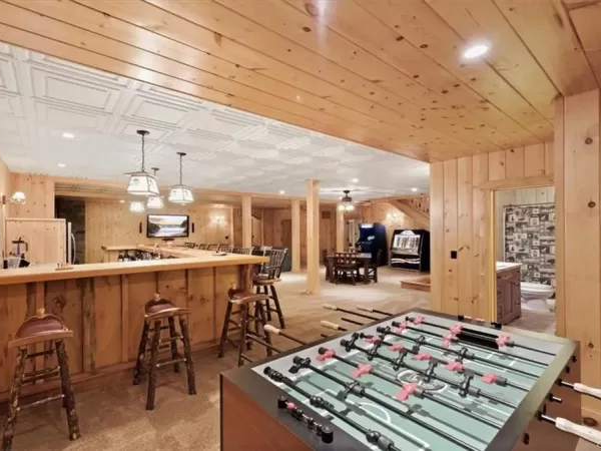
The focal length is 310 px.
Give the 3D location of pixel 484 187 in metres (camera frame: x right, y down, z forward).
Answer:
(2.04, -0.42, 3.68)

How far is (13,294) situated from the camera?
2.24m

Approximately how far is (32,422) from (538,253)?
25.7ft

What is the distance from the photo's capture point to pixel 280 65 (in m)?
1.69

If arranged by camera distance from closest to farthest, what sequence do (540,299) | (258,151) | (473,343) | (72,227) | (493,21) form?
(493,21) < (473,343) < (258,151) < (540,299) < (72,227)

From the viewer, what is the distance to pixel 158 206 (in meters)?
5.00

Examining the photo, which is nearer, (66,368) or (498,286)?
(66,368)

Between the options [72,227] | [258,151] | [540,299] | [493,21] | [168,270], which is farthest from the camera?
[72,227]

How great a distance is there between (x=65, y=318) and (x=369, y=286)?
6.37m

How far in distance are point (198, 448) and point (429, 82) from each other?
2.57 m

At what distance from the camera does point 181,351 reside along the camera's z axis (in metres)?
3.10

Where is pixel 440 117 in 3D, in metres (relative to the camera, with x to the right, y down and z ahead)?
(1.07, -0.83, 2.52)

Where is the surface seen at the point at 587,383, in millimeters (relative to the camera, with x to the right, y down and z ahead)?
(1928, 1067, 2270)

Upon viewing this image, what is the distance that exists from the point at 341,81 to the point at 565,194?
1.79 metres

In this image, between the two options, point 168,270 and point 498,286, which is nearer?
point 168,270

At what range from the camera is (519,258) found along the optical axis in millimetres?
6656

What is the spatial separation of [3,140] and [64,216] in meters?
6.30

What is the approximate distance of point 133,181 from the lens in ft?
10.9

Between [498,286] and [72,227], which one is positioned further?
[72,227]

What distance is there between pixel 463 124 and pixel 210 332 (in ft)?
10.3

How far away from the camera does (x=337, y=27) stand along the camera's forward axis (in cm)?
137

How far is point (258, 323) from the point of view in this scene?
367 centimetres

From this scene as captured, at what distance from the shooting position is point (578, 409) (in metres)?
1.47
